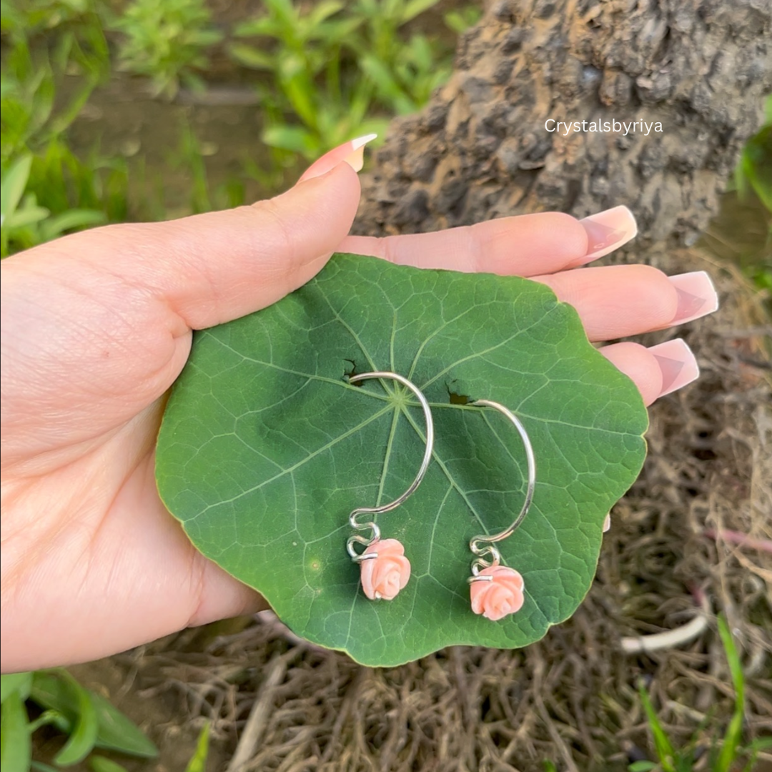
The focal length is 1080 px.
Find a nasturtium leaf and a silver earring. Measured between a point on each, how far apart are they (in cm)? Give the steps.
Nasturtium leaf: at (368, 447), depth ~ 24.7 cm
Silver earring: at (378, 550), depth ~ 23.1 cm
Gap in the image plane ~ 2.1 cm
Depth gap = 24.7 - 23.1 = 1.6 cm
Straight-line distance = sqrt(gap in the image plane**2 + depth gap**2) = sqrt(2.1**2 + 1.6**2) = 2.6 cm
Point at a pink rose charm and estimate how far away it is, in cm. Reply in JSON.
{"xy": [384, 570], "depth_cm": 22.7}
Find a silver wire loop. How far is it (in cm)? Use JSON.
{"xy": [406, 494], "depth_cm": 23.4}
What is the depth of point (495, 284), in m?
0.250
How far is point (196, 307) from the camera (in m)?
0.241
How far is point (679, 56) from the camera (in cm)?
25.2
